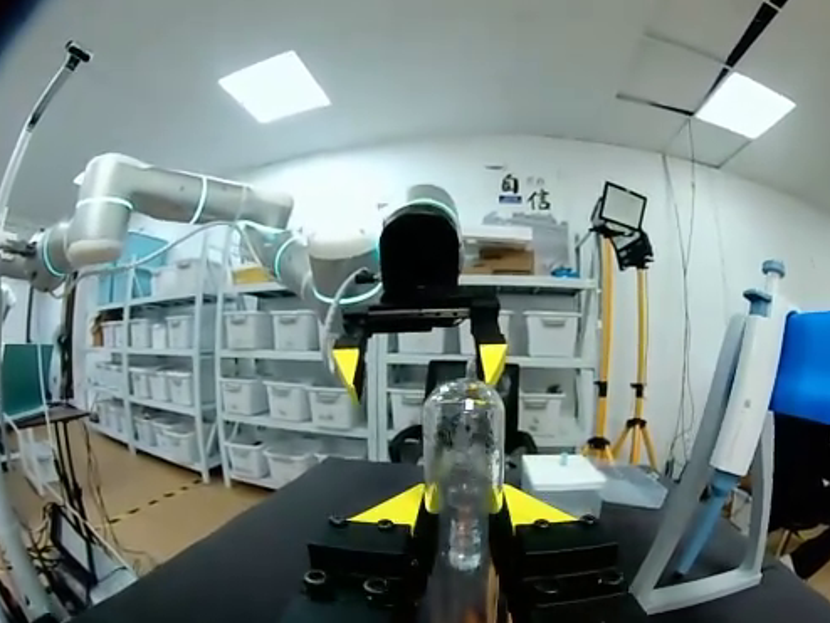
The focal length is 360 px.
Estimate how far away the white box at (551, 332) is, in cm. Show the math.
Actual size ≈ 21.6 cm
Opposite edges: (551, 354), (552, 312)
Size in the image = √((552 − 551)² + (354 − 312)²) = 42 px
Depth = focal length × actual size ÷ size in the image = 360 × 21.6 ÷ 42 = 185.1 cm
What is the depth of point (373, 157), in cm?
235.9
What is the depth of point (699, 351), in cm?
217.4
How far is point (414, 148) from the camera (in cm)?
233.3
